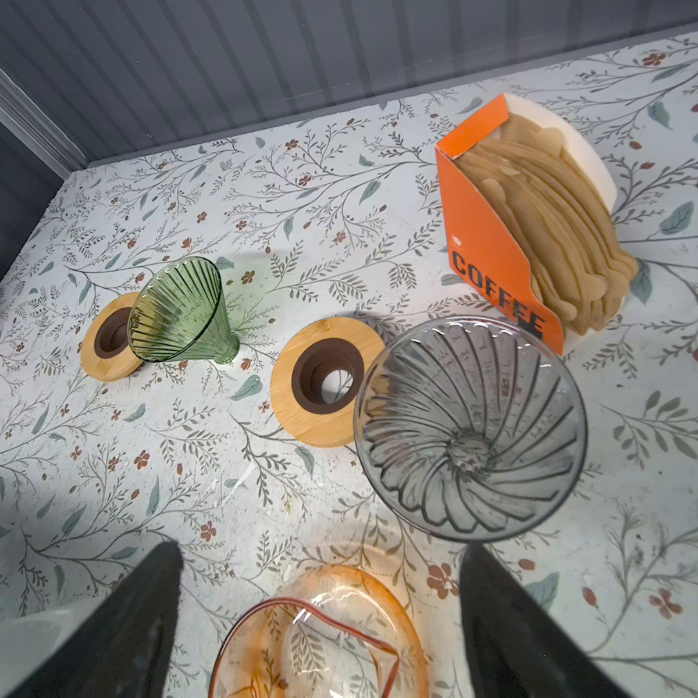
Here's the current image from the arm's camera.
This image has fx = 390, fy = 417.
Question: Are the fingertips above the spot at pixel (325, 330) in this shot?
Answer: No.

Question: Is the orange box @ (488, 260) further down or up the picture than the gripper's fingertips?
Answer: The orange box @ (488, 260) is further up in the picture.

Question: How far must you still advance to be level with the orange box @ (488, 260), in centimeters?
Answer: Along the gripper's pointing direction, the orange box @ (488, 260) lies ahead of the fingertips by 19.7 cm.

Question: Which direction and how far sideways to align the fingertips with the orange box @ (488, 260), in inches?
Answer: The arm's lateral step to align the jaws with the orange box @ (488, 260) is 4.6 in to the right.

